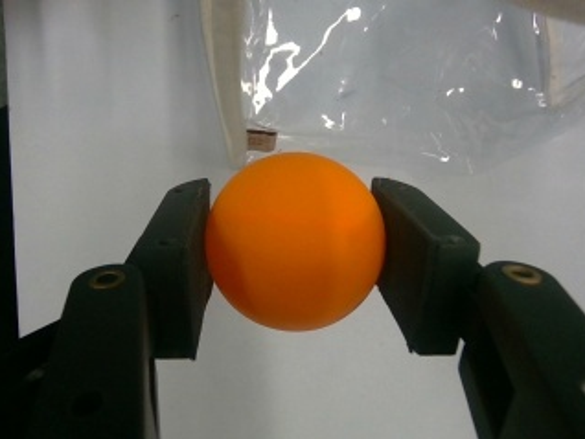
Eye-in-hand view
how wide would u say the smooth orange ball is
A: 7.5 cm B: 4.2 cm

B

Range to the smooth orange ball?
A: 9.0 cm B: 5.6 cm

A

